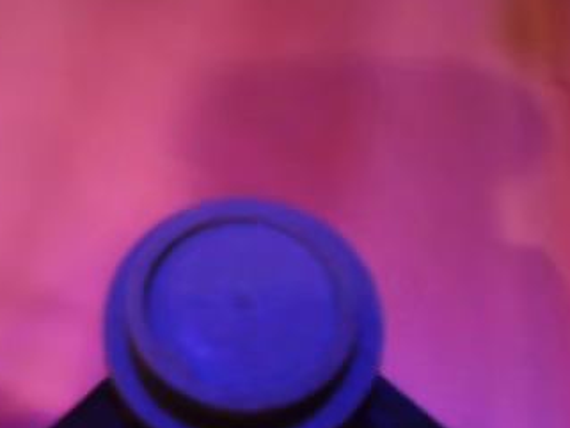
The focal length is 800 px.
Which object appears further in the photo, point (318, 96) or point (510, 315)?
point (318, 96)

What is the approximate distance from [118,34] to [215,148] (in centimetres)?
5.4

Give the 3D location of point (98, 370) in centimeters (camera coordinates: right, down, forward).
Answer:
(-4.0, 3.4, 17.2)

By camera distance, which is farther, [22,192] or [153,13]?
[153,13]

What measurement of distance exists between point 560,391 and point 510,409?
0.012 metres

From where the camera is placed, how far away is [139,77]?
0.225 meters

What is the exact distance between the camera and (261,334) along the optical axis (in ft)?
0.313

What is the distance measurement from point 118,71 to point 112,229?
0.056 m

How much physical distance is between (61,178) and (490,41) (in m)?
0.131

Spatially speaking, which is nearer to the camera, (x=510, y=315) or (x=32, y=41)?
(x=510, y=315)

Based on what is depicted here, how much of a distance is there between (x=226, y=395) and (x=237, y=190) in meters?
0.117

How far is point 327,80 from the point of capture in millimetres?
229

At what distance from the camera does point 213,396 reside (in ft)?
0.295

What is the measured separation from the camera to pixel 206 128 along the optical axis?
216mm

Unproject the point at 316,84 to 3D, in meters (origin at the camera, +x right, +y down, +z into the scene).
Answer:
(0.009, -0.037, 0.229)

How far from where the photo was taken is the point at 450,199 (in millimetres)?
205

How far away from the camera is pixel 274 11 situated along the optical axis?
247 mm

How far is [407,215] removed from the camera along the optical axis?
0.662 feet

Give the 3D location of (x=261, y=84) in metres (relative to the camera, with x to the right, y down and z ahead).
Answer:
(-0.007, -0.037, 0.227)

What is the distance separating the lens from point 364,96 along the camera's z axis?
226mm

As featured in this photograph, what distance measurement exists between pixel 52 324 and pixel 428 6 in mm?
151
